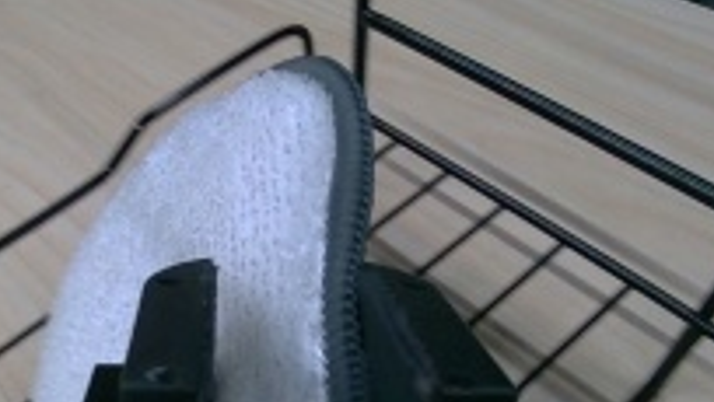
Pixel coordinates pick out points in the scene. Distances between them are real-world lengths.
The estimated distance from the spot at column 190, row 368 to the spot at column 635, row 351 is 17.2 centimeters.
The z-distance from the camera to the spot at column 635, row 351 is 21.7 centimeters.
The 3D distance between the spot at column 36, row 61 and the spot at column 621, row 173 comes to 22.3 centimeters.
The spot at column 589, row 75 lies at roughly 29.9 centimeters from the camera.
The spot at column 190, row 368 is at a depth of 7.2 centimeters.
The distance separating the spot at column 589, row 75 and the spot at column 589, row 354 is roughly 12.1 centimeters.
